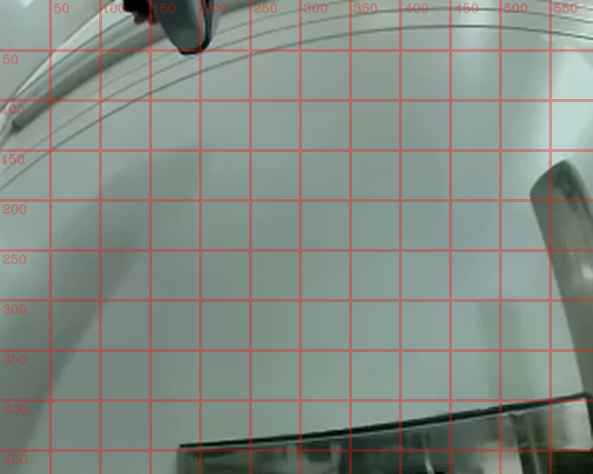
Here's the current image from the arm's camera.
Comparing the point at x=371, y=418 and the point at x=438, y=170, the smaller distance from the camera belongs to the point at x=371, y=418.
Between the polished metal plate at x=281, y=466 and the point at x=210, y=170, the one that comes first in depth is the polished metal plate at x=281, y=466.
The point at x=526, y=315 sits 13.1 centimeters from the camera.
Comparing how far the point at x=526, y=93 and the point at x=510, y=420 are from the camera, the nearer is the point at x=510, y=420.
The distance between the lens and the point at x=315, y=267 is 19.1 centimeters.
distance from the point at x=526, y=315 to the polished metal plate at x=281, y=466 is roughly 14.9 centimeters
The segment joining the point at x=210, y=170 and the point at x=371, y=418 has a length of 22.9 centimeters.
